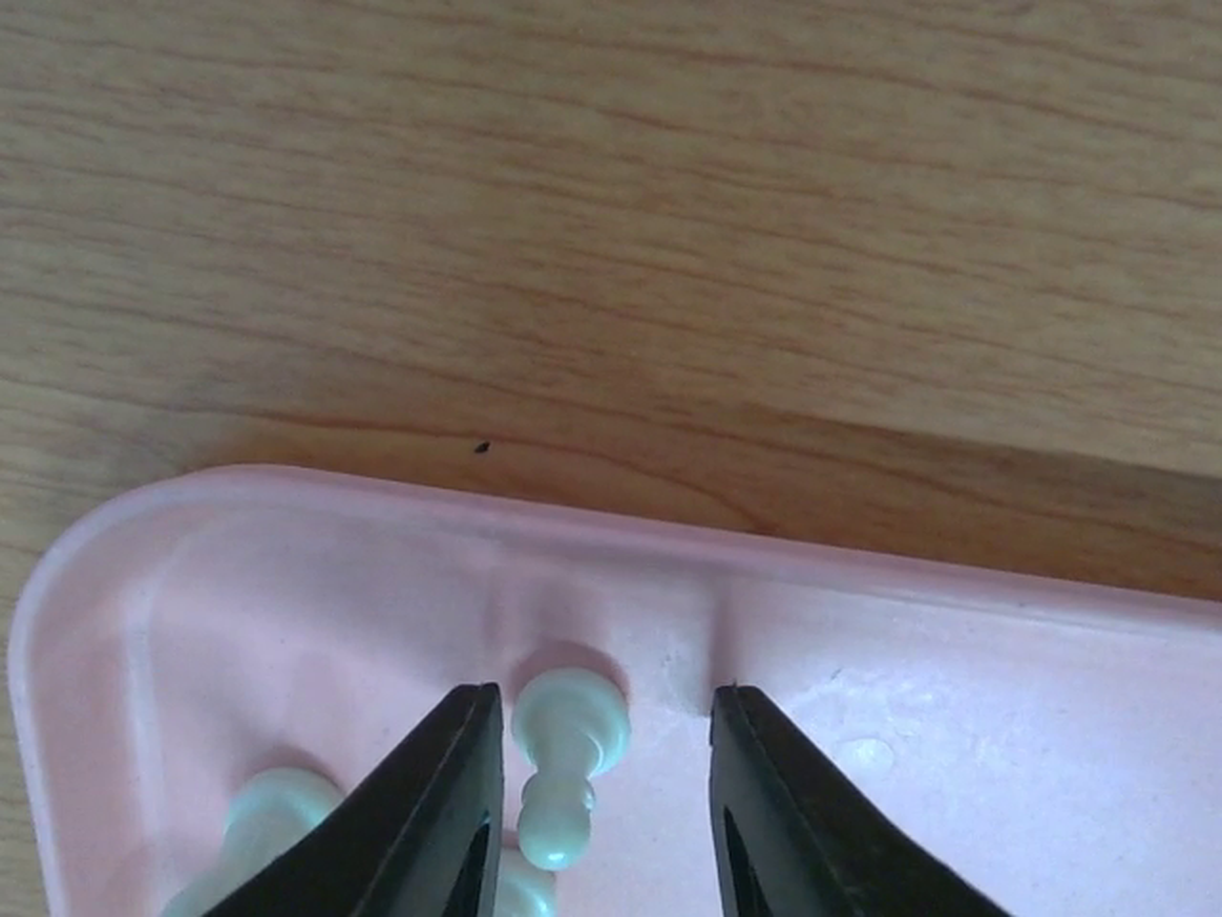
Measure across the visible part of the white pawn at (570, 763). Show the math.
Actual size ≈ 2.3 cm
Endpoints: (570, 669), (570, 864)
Apparent size = 864 − 669 = 195 px
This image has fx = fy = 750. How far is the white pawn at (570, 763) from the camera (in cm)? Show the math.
Depth = focal length × actual size ÷ apparent size = 750 × 2.3 ÷ 195 = 8.8 cm
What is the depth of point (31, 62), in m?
0.081
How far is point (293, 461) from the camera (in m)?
0.095
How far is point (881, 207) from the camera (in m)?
0.080
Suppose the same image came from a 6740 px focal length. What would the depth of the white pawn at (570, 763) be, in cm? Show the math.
Depth = focal length × actual size ÷ apparent size = 6740 × 2.3 ÷ 195 = 79.5 cm
